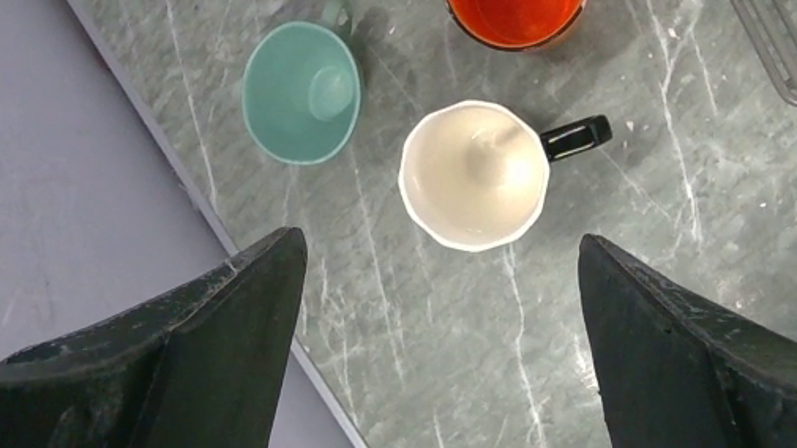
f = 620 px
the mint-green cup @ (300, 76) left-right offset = 111 millimetres left.
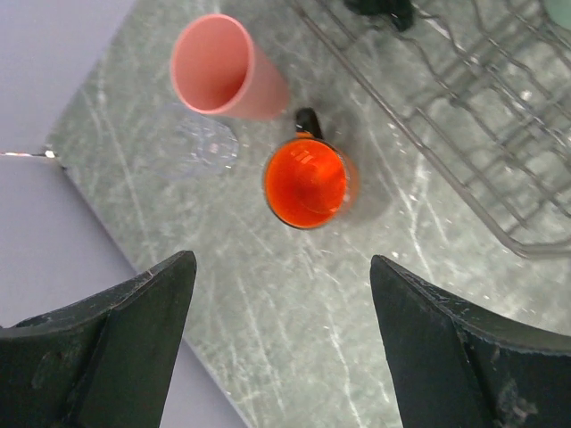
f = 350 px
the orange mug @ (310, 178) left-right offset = 26 millimetres right.
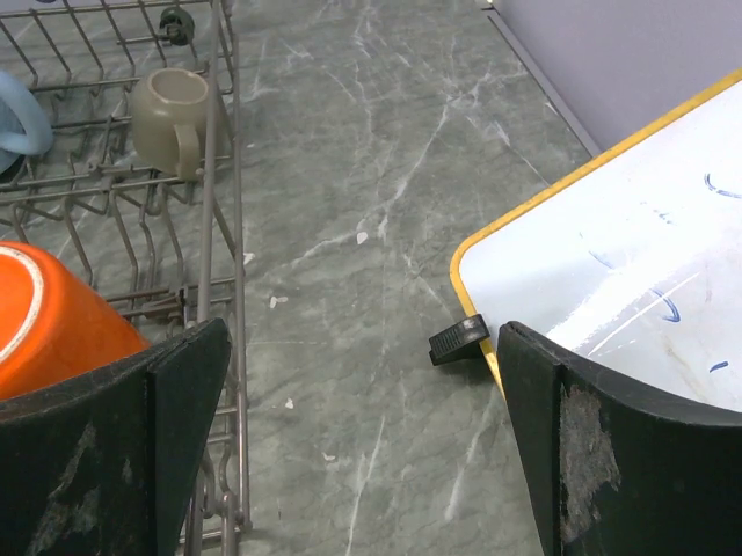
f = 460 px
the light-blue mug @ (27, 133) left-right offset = 244 millimetres left.
